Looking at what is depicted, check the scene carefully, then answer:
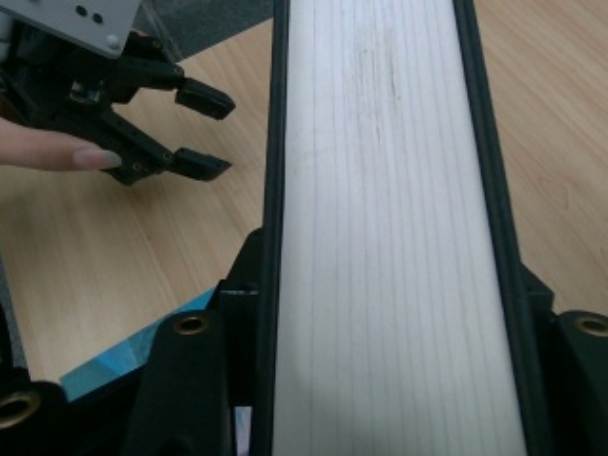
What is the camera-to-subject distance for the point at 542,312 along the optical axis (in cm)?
7.4

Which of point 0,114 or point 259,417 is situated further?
point 0,114

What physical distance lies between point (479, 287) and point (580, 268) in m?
0.275

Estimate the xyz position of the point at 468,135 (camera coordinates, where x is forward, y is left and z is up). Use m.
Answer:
(0.079, -0.032, 0.018)

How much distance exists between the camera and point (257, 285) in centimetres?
8.0

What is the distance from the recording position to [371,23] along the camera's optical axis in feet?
0.300

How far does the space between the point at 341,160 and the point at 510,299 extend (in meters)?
0.039

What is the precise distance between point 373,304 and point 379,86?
0.046 metres

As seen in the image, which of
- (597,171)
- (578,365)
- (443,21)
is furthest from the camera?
(597,171)

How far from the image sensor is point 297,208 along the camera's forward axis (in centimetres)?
7.8

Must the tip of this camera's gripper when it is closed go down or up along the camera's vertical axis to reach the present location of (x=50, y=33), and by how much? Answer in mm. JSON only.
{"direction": "up", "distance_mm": 102}

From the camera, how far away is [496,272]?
0.226ft

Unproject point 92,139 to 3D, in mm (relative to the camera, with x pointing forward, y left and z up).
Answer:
(249, 124, 52)

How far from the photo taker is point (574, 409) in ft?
0.192

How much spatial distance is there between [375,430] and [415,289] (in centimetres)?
2.3

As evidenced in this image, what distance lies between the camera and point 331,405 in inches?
2.54

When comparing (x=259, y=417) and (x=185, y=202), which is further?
(x=185, y=202)

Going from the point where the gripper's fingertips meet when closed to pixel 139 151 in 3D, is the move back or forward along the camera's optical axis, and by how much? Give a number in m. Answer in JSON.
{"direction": "forward", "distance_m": 0.153}

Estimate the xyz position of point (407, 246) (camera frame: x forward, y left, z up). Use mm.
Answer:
(73, -19, -3)

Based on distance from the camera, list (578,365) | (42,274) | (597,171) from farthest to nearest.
(42,274)
(597,171)
(578,365)

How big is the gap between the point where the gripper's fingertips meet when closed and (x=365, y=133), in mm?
39

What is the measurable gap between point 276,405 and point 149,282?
28.8cm

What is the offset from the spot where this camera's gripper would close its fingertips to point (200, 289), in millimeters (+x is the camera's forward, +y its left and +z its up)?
(209, 94, -41)

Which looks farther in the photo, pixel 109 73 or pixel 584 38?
pixel 584 38

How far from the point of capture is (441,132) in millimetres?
80

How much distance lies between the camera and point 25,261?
1.153 feet
